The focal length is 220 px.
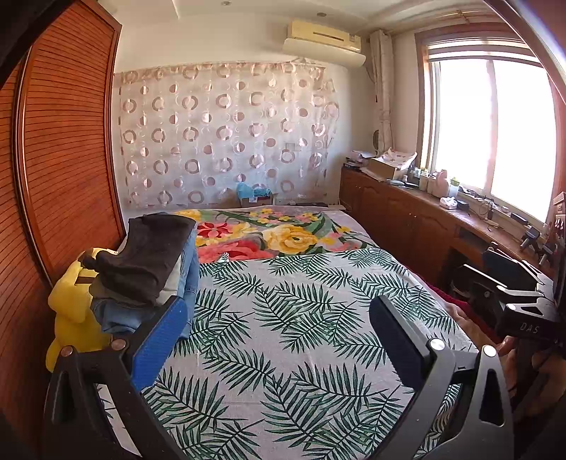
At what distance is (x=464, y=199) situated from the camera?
1179mm

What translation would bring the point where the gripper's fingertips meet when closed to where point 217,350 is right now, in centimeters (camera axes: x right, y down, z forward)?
(-9.3, 13.7, 16.7)

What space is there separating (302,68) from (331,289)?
6.908 feet

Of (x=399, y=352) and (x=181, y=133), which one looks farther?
(x=181, y=133)

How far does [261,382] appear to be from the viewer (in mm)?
256

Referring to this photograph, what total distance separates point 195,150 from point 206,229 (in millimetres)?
1032

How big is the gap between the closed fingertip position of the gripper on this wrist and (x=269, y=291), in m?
0.30

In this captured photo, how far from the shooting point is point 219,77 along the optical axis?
5.020ft

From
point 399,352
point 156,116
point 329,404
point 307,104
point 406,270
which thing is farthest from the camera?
point 307,104

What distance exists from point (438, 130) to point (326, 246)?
162.4 centimetres

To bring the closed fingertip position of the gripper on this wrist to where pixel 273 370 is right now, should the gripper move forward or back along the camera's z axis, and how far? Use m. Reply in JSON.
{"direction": "forward", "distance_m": 0.144}

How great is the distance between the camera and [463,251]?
3.230ft

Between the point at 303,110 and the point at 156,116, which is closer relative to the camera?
the point at 156,116

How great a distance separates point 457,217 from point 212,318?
4.647ft

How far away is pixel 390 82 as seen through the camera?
1.55 meters

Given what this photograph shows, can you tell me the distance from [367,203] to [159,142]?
2.01 m

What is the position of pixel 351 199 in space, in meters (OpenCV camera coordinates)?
(0.744, -0.399, 2.108)

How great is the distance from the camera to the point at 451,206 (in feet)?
3.71

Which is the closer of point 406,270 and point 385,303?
point 385,303

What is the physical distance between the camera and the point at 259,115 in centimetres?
179.1

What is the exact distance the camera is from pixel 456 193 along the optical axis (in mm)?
1228

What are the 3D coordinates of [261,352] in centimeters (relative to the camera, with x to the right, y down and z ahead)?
(-2.5, 17.2, 30.2)

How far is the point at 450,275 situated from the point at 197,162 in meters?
2.31

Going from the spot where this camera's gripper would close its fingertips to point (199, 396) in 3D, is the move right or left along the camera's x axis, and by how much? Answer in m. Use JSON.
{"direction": "left", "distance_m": 0.105}

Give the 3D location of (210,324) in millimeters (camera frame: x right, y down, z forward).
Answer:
(-114, 146, 342)

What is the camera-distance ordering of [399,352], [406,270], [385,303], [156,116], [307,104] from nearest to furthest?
[399,352] → [385,303] → [406,270] → [156,116] → [307,104]

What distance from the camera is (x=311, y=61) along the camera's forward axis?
1.60 metres
